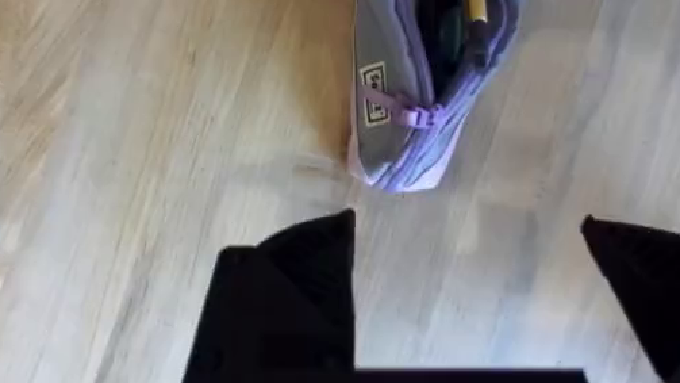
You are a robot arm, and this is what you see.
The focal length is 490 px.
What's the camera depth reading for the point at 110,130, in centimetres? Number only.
39.3

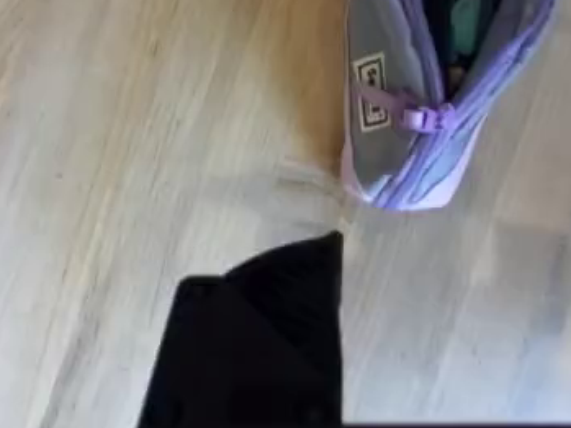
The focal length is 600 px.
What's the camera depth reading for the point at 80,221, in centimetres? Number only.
40.4

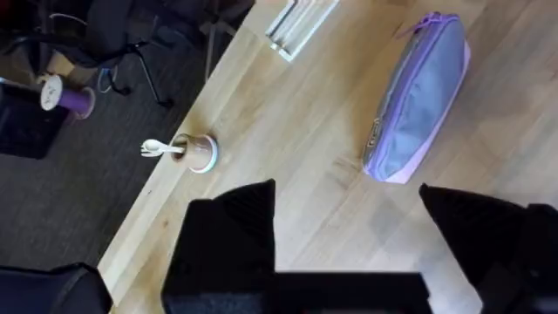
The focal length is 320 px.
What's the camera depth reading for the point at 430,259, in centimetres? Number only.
41.9

